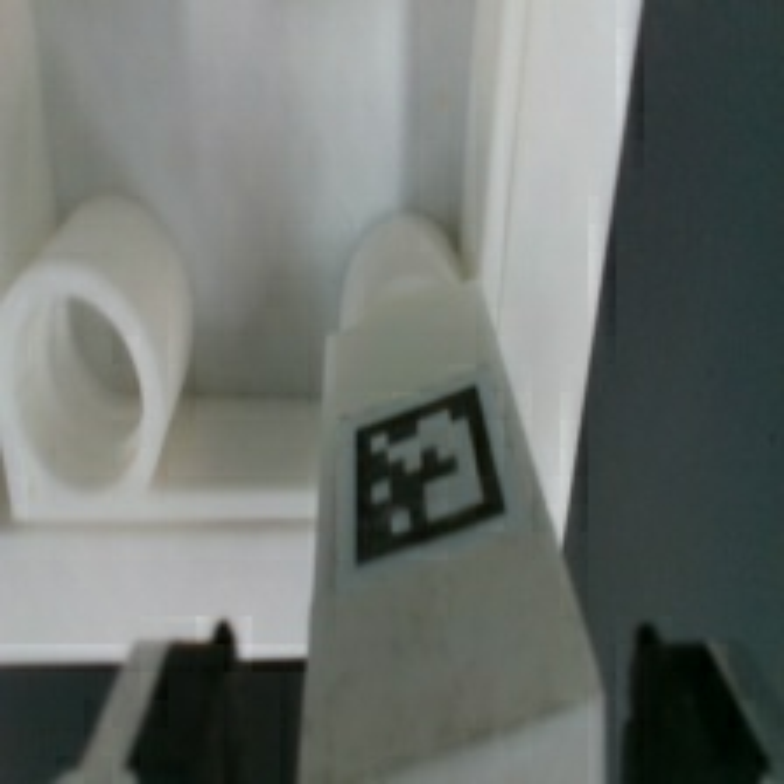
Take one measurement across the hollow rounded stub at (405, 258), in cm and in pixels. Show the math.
True span ≈ 2.5 cm
Edges: (343, 284), (447, 241)
Apparent span = sqrt((447 - 343)^2 + (284 - 241)^2) = 113 px
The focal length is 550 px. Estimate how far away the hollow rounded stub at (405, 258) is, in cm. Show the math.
Depth = focal length * true span / apparent span = 550 * 2.5 / 113 = 12.2 cm
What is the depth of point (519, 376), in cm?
11.8
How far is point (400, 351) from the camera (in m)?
0.10
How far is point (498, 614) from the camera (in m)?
0.07
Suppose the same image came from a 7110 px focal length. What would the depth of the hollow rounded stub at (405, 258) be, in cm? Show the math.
Depth = focal length * true span / apparent span = 7110 * 2.5 / 113 = 157.3 cm
